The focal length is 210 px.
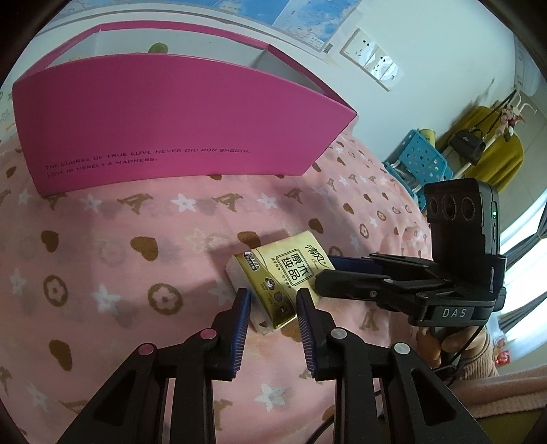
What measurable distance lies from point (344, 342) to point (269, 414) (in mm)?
77

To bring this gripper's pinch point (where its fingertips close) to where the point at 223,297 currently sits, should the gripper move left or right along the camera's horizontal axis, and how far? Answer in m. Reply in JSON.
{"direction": "left", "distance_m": 0.031}

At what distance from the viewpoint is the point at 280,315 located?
0.12m

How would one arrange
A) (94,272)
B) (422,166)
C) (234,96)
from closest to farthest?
(94,272)
(234,96)
(422,166)

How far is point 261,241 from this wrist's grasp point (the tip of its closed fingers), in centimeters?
4.7

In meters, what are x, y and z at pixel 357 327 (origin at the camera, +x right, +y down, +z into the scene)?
(0.071, 0.076, 0.159)

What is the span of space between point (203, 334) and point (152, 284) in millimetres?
56

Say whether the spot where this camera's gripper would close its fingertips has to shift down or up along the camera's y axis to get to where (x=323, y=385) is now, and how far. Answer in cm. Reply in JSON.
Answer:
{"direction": "down", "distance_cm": 6.9}

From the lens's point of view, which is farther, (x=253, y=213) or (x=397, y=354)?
(x=253, y=213)

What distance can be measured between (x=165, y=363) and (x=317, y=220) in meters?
0.18

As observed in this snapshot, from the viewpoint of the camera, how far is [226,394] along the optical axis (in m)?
0.09

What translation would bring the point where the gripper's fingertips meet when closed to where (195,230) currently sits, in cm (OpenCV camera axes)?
(-5.5, -4.0, 1.1)

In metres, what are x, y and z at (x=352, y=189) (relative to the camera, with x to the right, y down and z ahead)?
(0.115, -0.071, 0.288)

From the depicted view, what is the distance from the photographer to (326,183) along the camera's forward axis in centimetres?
25.7

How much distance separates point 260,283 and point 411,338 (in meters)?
0.19

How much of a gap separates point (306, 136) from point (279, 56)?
190 mm

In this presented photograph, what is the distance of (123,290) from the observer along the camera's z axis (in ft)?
0.32

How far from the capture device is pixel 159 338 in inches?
3.73

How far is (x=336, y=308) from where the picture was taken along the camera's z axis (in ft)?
0.52

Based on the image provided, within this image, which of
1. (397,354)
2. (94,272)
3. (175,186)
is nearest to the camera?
(397,354)

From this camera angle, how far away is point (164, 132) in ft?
0.37

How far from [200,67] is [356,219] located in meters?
0.23

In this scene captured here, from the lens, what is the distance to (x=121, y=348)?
0.263 feet

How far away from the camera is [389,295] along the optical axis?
118mm

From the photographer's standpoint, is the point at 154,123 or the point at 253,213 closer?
the point at 154,123

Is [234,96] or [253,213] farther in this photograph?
[253,213]

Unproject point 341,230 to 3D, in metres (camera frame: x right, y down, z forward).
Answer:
(0.072, -0.008, 0.219)
